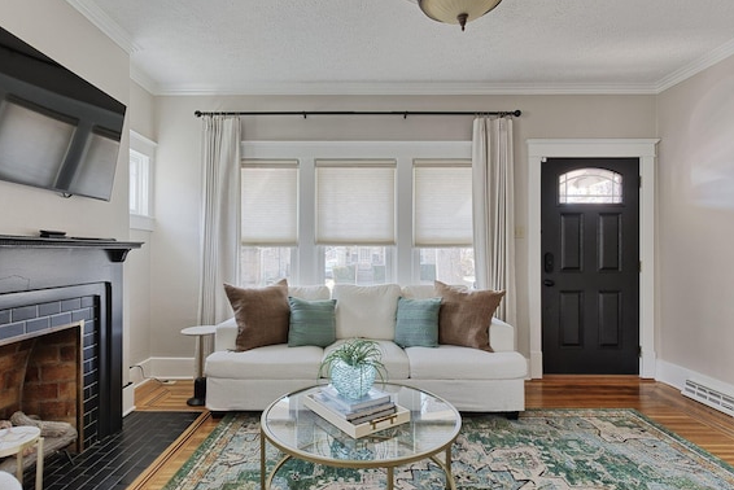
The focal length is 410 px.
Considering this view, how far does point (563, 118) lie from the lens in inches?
153

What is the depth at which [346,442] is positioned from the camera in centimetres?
166

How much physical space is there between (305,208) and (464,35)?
193 centimetres

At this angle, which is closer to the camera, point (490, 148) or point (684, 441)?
point (684, 441)

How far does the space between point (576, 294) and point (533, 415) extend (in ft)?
4.78

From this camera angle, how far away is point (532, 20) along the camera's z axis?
2.76m

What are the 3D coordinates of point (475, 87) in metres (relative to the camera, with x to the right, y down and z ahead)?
(1.00, -1.46, 3.83)

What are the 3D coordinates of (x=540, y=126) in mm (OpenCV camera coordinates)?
(1627, -1116, 3885)

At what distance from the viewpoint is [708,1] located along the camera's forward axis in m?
2.61

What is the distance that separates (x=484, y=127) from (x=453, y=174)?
0.50 m

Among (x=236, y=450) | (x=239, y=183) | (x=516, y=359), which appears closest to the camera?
(x=236, y=450)

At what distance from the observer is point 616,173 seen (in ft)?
12.9

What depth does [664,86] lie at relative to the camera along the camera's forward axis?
379 cm

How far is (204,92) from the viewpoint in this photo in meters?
3.79

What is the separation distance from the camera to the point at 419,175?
3.87 m

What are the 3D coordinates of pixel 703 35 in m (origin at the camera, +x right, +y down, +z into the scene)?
(2.43, -1.51, 3.02)

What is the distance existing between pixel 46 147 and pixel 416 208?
2.79 m

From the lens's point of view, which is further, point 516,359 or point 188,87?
point 188,87

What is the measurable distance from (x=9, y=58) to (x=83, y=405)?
187cm

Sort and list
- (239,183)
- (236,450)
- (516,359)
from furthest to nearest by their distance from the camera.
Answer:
(239,183) → (516,359) → (236,450)

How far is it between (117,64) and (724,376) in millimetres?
5052

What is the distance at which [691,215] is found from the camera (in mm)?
3497

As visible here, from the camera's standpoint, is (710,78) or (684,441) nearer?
(684,441)
